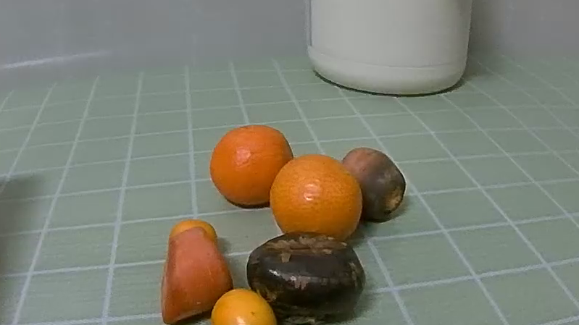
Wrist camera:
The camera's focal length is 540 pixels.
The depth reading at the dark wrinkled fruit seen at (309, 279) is 7 inches.
